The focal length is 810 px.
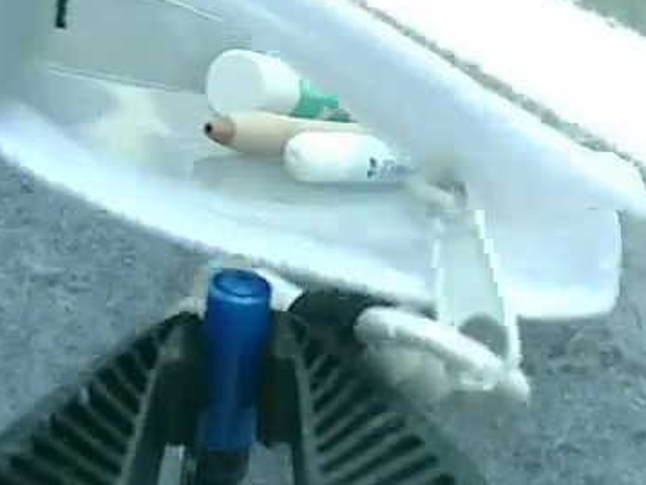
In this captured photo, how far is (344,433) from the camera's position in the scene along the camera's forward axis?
0.336 feet

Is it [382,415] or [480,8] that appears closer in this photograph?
[382,415]

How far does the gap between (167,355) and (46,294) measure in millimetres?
207

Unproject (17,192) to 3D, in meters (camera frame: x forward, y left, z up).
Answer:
(0.326, 0.125, 0.020)

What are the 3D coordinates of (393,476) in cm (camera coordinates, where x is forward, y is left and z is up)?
(9.5, -0.8, -2.6)

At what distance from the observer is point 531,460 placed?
0.26 meters

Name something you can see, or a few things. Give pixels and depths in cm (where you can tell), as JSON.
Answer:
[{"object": "blue pen", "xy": [232, 353], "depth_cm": 12.5}, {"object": "white pen", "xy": [346, 160]}, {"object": "wooden pencil", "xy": [281, 127]}, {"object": "white-capped marker", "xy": [263, 84]}]

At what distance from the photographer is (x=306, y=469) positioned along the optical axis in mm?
96

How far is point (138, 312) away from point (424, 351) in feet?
0.64

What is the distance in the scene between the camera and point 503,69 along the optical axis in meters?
0.32

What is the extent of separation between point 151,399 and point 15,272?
0.737 ft

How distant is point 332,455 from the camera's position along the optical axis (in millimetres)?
99

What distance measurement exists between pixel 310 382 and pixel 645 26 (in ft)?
0.85

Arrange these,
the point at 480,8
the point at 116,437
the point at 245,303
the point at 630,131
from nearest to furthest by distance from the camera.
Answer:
the point at 116,437
the point at 245,303
the point at 630,131
the point at 480,8

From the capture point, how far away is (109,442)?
101 millimetres

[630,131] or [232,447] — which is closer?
[232,447]

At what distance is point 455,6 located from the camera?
332 millimetres

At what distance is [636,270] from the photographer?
281 mm
